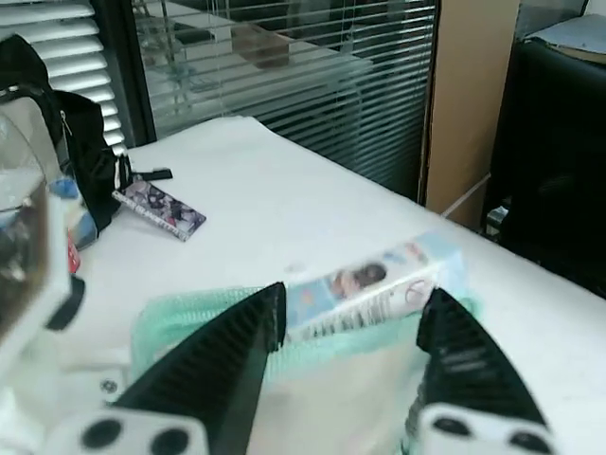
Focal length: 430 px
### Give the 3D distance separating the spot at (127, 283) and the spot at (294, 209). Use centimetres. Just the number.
21.8

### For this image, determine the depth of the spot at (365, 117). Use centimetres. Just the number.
106.4

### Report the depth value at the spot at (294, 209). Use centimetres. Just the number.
55.3

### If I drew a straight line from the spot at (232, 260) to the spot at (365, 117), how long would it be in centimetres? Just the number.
70.4

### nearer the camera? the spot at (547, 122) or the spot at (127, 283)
spot at (127, 283)

